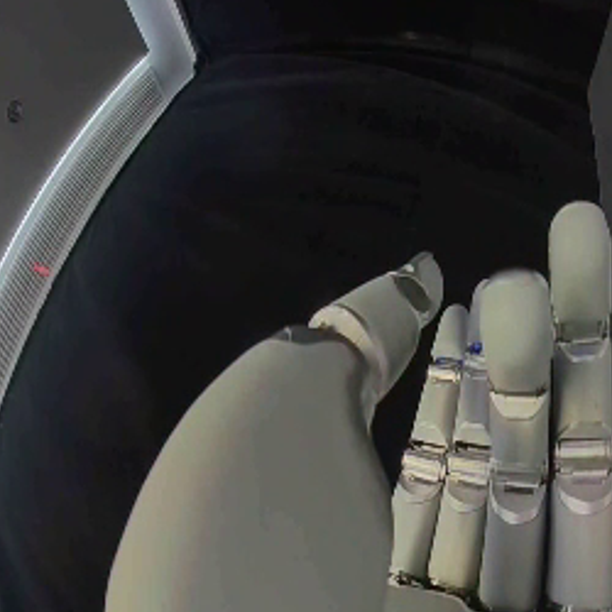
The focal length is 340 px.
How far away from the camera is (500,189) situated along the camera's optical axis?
0.690m

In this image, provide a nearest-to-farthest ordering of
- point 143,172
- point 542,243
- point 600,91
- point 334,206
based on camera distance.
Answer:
point 600,91
point 542,243
point 334,206
point 143,172

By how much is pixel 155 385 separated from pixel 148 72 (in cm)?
116.3

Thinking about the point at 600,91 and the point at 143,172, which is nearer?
the point at 600,91

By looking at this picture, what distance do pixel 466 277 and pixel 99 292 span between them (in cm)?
101.4

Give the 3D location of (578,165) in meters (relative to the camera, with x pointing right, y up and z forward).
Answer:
(0.673, 0.332, 0.664)

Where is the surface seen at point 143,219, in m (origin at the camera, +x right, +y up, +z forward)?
(-0.520, 0.236, 1.026)

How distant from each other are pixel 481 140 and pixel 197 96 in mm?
1066

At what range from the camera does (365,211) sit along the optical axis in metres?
0.762

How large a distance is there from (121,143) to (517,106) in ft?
4.597

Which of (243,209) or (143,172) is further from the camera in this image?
(143,172)

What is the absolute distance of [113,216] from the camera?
1.103 meters

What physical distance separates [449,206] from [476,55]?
20.66 inches

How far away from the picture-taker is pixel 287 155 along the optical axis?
0.925 m

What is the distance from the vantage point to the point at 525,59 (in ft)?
2.600

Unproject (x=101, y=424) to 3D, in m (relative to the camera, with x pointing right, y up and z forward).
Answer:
(-0.529, -0.214, 0.757)

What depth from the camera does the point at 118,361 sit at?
2.682 ft

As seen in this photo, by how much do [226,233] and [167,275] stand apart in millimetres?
182

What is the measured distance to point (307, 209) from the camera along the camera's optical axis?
32.16 inches

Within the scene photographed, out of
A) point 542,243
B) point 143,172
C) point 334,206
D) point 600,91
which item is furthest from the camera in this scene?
point 143,172

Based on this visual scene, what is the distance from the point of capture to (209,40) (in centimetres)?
133.3

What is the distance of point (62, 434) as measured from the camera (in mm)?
788

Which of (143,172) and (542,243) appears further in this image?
(143,172)
